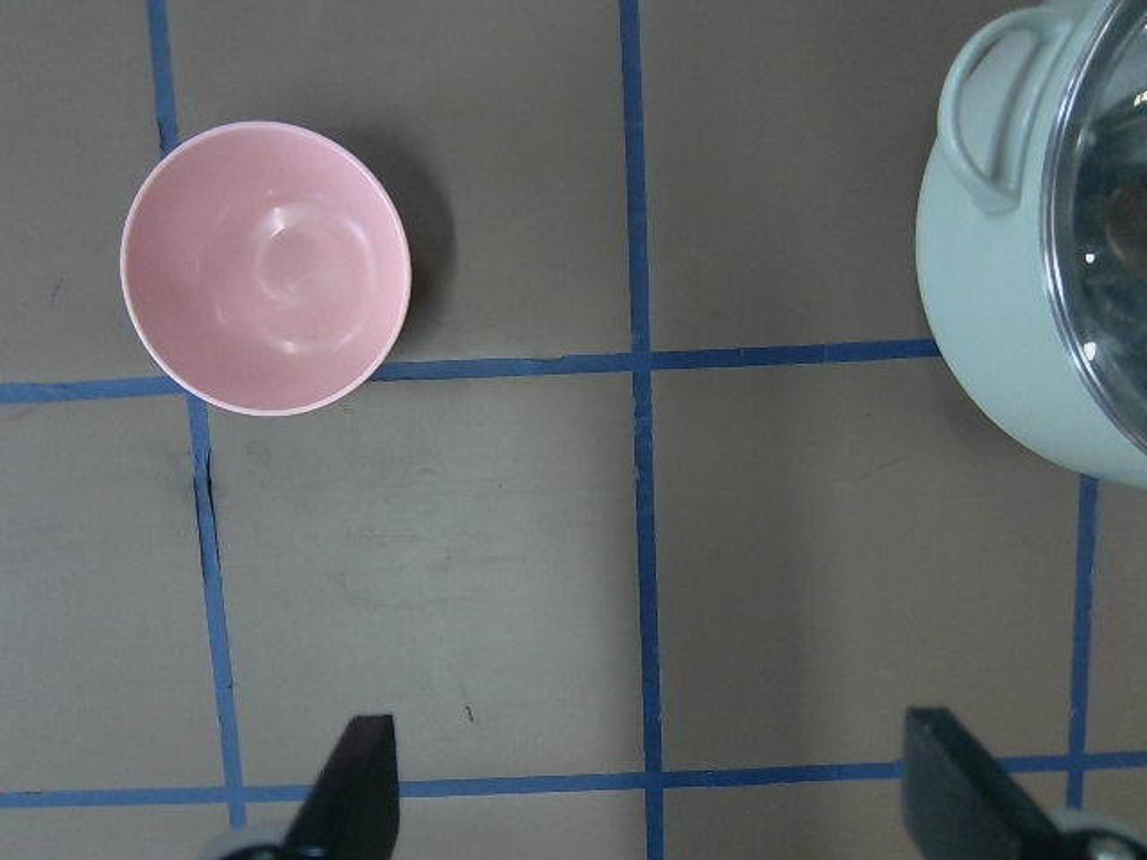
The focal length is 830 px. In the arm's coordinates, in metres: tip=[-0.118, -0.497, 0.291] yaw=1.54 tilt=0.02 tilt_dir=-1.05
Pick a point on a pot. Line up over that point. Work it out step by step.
Pot: at (1033, 192)
Spot straight below the gripper: (611, 476)
Error right in the picture ≈ 0.152 m
Error up in the picture ≈ 0.126 m
Picture right, in the arm's axes = (cos(yaw), sin(yaw)) = (cos(1.54), sin(1.54)) = (0.031, 1.000)
Picture up, in the arm's axes = (-sin(yaw), cos(yaw)) = (-1.000, 0.031)
Move = error right × picture right + error up × picture up = 0.152 × (0.031, 1.000) + 0.126 × (-1.000, 0.031) = (-0.121, 0.156) m
Target = tip + move = (-0.118, -0.497) + (-0.121, 0.156) = (-0.239, -0.341) m
Length of the move = √((-0.121)² + 0.156²) = 0.197 m
Lined up to begin with (within 0.02 m)? 0.197 ≥ 0.02, so no
